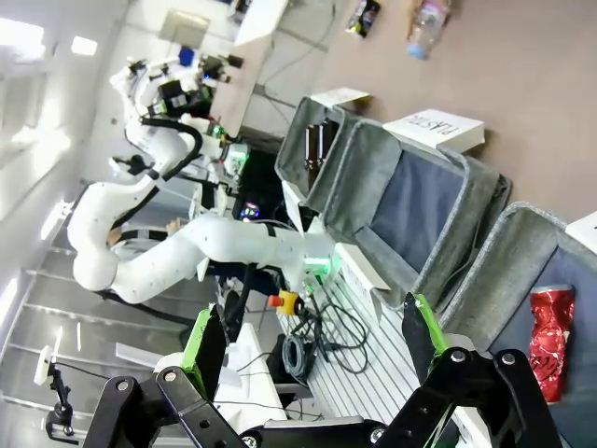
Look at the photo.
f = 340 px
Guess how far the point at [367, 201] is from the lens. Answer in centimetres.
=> 59.2 centimetres.
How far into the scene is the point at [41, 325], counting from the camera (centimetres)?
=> 265.8 centimetres.
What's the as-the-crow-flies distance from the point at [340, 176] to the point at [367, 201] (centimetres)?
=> 6.3 centimetres.
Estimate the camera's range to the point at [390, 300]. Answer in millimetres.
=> 437 millimetres.
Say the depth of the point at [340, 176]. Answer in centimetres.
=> 58.6 centimetres.
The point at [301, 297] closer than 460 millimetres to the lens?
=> Nope.
